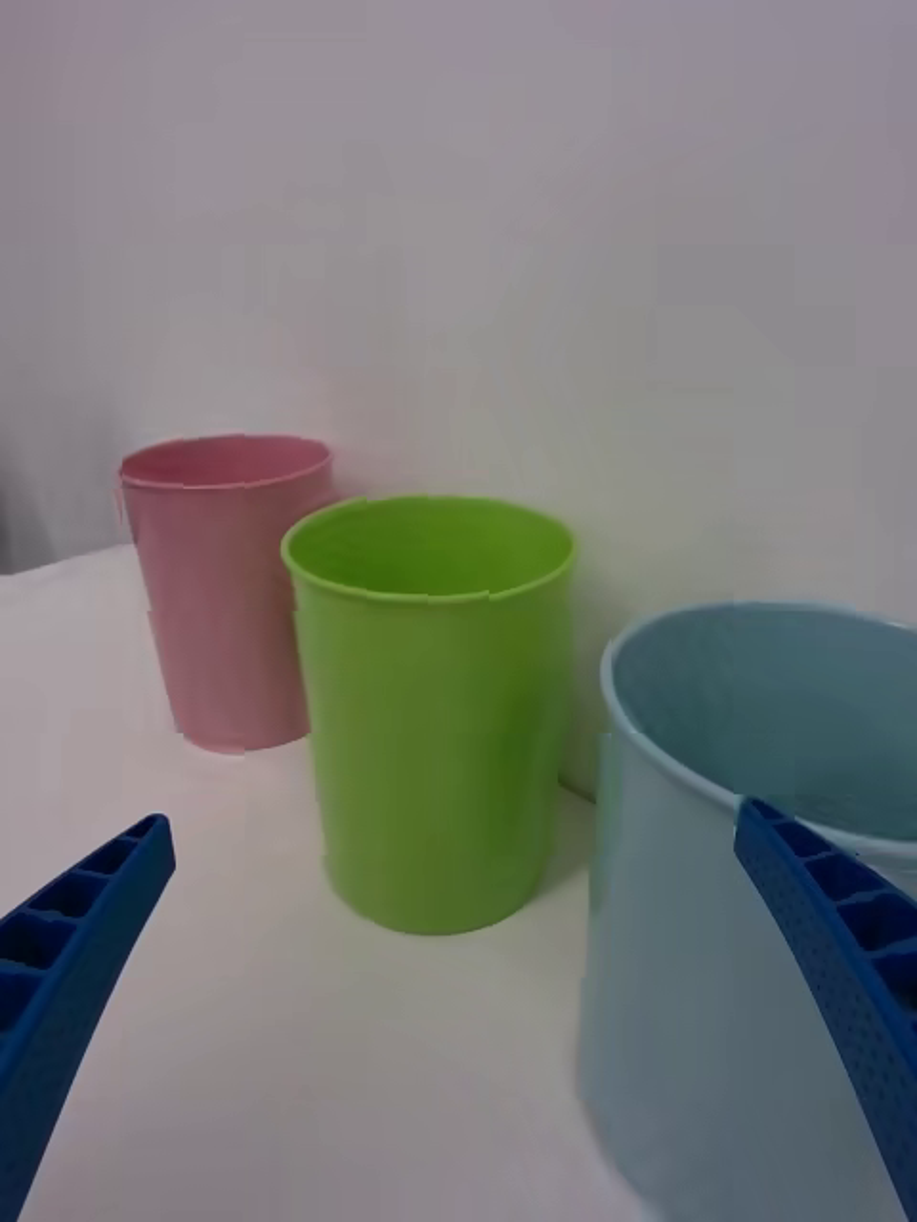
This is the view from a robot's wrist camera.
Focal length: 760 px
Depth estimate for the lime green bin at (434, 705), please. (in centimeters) 36.7 cm, roughly.
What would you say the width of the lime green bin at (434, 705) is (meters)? Best guess: 0.143 m.
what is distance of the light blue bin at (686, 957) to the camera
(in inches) Estimated at 9.7 in.
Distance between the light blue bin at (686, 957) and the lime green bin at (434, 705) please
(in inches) I'd say 6.4 in.
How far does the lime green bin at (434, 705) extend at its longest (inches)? Probably 10.4 in.
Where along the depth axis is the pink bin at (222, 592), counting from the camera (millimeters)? It's roughly 547 mm from the lens.
